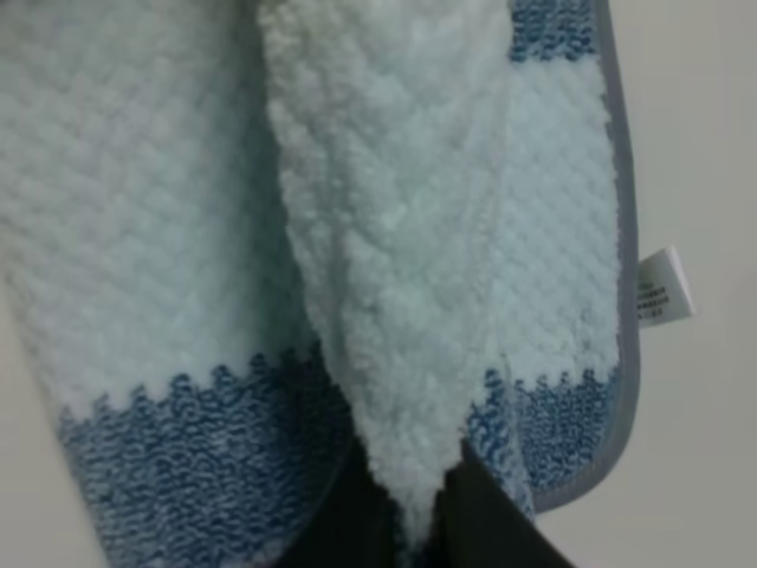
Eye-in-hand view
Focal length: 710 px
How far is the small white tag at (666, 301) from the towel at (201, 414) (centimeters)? ~12.6 centimetres
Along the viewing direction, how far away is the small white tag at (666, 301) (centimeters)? ~19.6 centimetres
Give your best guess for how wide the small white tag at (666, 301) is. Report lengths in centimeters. ~1.4 centimetres
